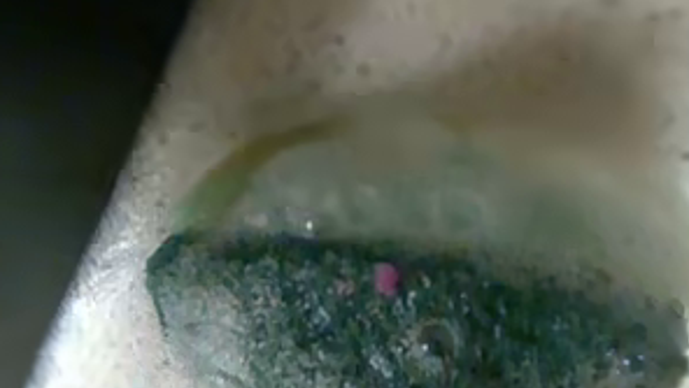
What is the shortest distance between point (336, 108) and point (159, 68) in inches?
0.91

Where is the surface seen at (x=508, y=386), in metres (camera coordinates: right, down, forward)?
(0.016, 0.019, 0.072)

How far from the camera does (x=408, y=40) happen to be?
3.44 inches

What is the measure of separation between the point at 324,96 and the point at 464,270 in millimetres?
31

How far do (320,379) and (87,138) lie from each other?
0.047m

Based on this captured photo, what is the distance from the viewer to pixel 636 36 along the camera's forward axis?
0.262 ft

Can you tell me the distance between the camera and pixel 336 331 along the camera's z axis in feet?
0.241

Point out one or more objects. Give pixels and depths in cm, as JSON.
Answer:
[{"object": "dark green sponge", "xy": [431, 356], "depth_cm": 7.2}]

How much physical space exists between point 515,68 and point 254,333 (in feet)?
0.133

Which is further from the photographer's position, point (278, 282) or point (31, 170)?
point (31, 170)

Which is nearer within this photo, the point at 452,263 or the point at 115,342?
the point at 452,263

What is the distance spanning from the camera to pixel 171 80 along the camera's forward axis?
9.8cm

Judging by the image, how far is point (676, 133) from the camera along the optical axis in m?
0.081

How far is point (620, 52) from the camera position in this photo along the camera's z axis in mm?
81

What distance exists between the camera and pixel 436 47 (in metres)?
0.087

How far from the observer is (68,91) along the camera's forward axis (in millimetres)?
98

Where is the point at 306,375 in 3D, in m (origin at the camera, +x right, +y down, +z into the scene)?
(-0.004, 0.018, 0.075)

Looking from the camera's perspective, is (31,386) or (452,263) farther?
(31,386)
